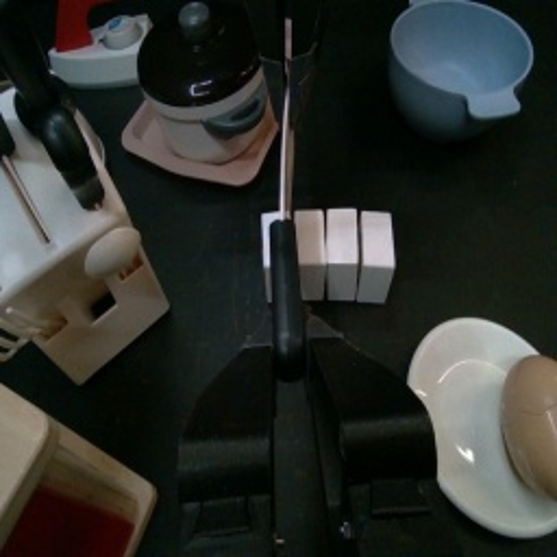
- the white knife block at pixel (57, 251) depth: 137 millimetres.
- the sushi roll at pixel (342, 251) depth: 203 millimetres.
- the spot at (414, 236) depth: 245 millimetres.
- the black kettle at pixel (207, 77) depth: 238 millimetres.
